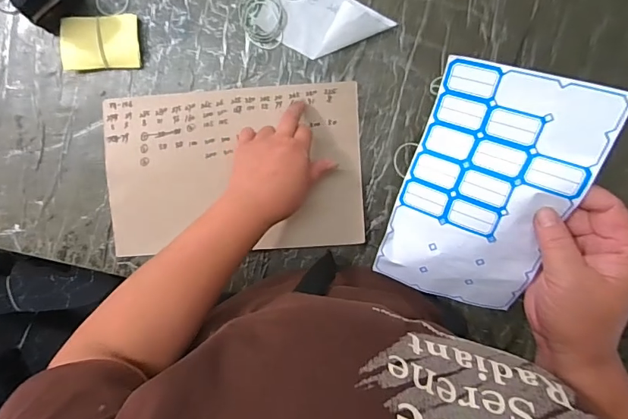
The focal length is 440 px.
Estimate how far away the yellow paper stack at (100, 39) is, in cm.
53.6
